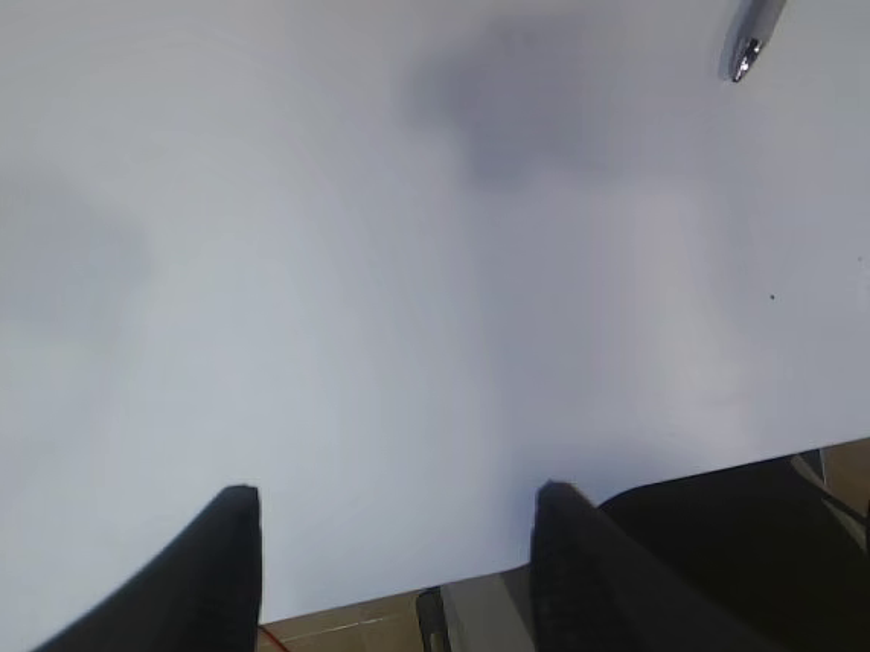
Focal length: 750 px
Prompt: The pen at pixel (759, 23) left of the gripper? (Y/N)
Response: N

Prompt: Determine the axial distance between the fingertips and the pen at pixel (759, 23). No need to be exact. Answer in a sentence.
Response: Along the tool axis, the pen at pixel (759, 23) sits beyond the tool tip by 23 cm.

